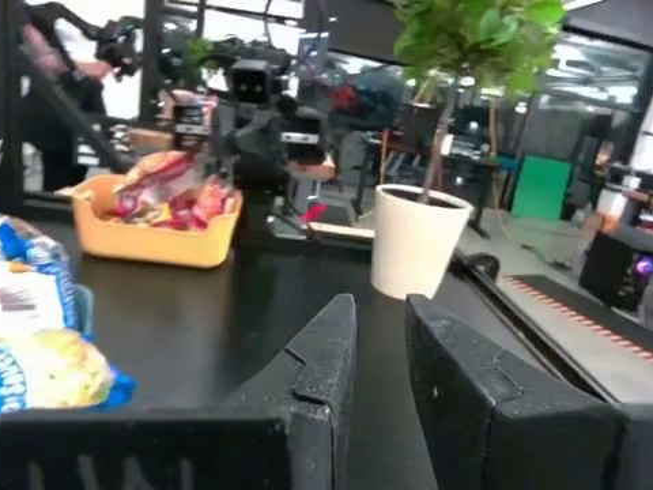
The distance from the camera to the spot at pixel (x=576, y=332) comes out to 247.2 cm.
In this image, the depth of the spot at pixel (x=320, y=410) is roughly 5.9 cm.
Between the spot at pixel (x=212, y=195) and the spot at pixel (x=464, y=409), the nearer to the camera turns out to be the spot at pixel (x=464, y=409).
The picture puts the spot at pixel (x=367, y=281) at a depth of 65.8 cm.
